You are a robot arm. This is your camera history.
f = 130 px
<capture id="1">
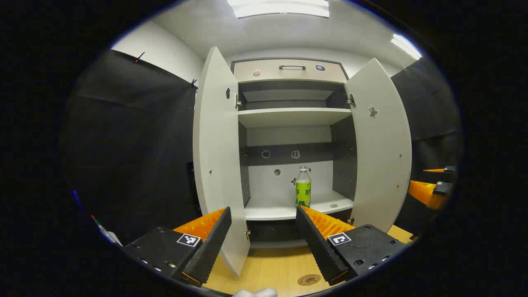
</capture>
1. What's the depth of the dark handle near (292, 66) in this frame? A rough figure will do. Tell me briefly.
About 43 cm from the camera.
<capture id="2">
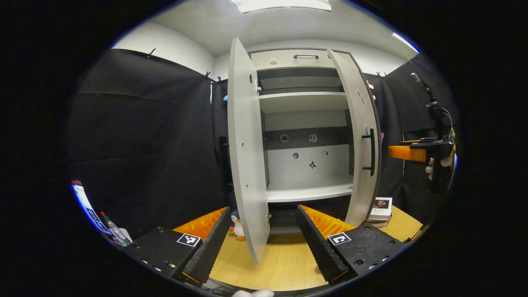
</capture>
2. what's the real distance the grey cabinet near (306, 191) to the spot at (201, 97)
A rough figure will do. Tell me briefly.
Just about 105 cm.
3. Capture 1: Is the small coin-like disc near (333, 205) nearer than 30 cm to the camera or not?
Nope.
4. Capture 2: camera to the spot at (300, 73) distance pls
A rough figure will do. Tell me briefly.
Looks like 47 cm.
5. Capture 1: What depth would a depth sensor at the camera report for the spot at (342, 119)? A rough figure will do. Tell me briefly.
53 cm from the camera.
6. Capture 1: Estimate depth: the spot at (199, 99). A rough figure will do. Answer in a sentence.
The camera is 20 cm from the spot at (199, 99).
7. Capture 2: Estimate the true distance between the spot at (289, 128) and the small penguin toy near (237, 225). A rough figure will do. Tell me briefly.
Best guess: 69 cm.
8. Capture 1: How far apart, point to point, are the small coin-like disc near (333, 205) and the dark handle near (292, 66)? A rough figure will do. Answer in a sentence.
It comes to 67 cm.
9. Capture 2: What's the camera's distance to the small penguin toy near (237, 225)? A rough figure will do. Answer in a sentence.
Its depth is about 66 cm.
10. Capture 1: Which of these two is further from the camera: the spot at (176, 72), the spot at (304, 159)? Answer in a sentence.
The spot at (176, 72) is further.
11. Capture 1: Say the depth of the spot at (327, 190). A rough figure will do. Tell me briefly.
Around 68 cm.
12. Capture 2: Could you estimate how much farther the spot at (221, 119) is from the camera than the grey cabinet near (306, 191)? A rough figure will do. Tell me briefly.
Close to 57 cm.
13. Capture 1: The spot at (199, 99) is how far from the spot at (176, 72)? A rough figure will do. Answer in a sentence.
The distance is about 143 cm.
